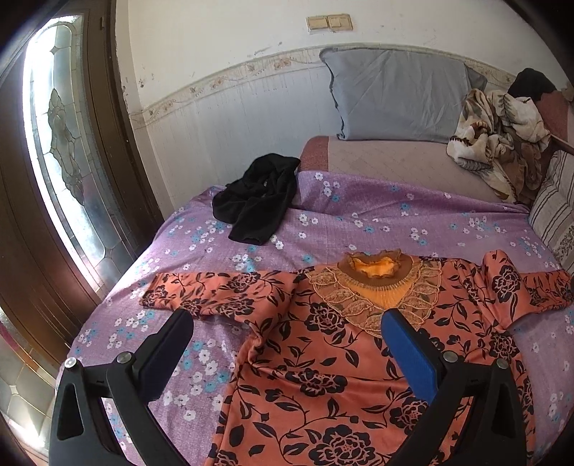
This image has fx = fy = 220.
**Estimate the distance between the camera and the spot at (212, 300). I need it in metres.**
around 0.385 m

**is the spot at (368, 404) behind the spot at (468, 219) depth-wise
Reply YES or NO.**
NO

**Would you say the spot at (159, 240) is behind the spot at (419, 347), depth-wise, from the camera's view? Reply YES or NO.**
YES

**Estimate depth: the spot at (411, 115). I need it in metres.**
around 0.548 m

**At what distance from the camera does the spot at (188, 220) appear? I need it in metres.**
around 0.704 m

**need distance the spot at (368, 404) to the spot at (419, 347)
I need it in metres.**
around 0.225 m

